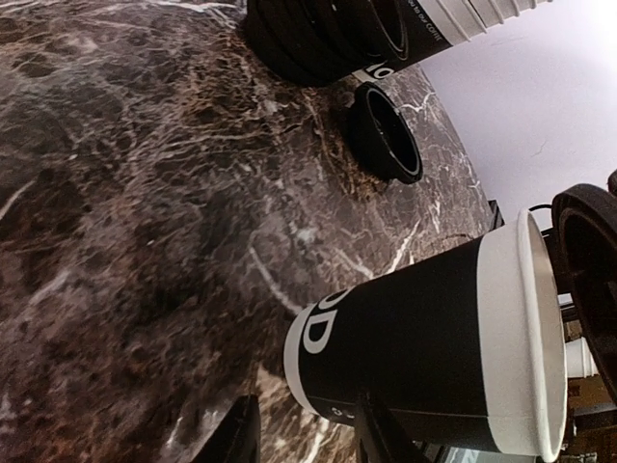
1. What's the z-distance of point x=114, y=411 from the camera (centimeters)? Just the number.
8.9
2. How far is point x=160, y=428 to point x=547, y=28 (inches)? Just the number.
27.7
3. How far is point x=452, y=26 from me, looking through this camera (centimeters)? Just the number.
20.8
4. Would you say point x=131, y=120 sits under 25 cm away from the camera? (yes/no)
yes
